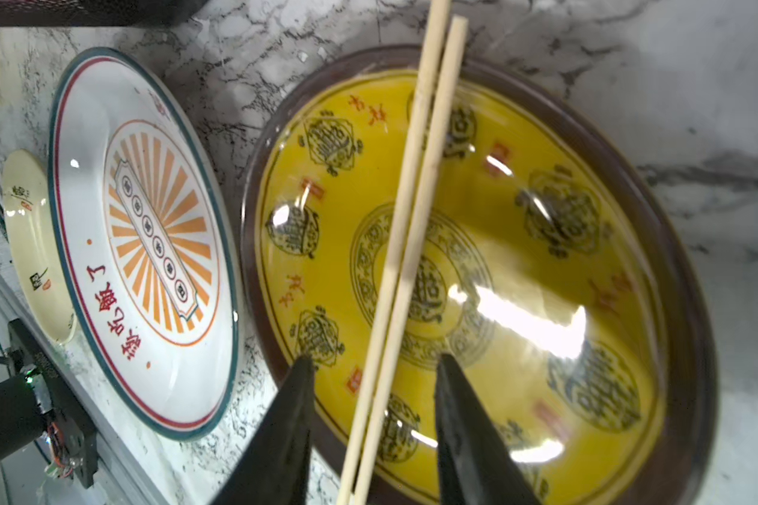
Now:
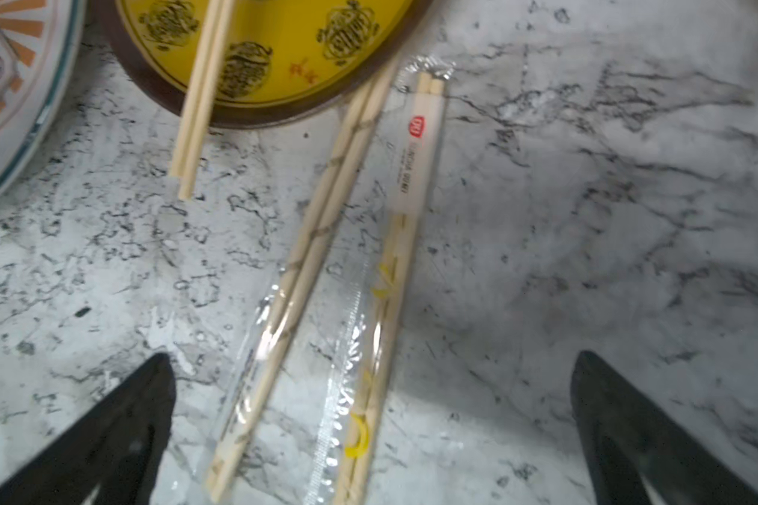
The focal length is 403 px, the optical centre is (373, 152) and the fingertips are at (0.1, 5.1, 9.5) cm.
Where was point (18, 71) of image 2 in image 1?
[198, 303]
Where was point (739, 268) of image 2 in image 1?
out of view
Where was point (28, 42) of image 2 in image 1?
[201, 283]
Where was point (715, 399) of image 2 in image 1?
out of view
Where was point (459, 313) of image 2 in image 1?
out of view
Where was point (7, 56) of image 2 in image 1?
[188, 285]
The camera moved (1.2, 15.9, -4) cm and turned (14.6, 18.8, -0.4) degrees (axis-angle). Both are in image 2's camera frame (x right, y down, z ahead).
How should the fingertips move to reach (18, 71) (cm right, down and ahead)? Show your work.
Match in image 1: (198, 303)
Lens distortion: small
Without the rotation = (198, 303) rotated by (-14.6, -18.8, 0.4) degrees = (-50, 499)
Parallax in y = 499 - 71 = 428 px
Pixels from centre = 499 - 152 = 347 px
Depth = (focal length · move down - pixels from centre · move ahead) / parallax = (403 · 15.9 - 347 · (-4)) / 428 = (6407.7 - (-1388)) / 428 = 7795.7 / 428 = 18.2 cm
Right of the camera ≈ -16.1 cm
Down from the camera ≈ -3.4 cm
From the fingertips = (right, down, depth) - fingertips = (-16.1, -3.4, 18.2) - (0.1, 5.1, 9.5) = (-16.2, -8.5, 8.7) cm
Would closing now pinch that exact spot? no
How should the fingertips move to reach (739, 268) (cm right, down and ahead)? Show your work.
Match in image 1: out of view, so can't triangulate
Estimated depth ≈ 11.3 cm
Right of the camera ≈ 10.3 cm
Down from the camera ≈ 3.1 cm
From the fingertips = (right, down, depth) - fingertips = (10.3, 3.1, 11.3) - (0.1, 5.1, 9.5) = (10.2, -2.0, 1.8) cm
Would closing now pinch that exact spot? no
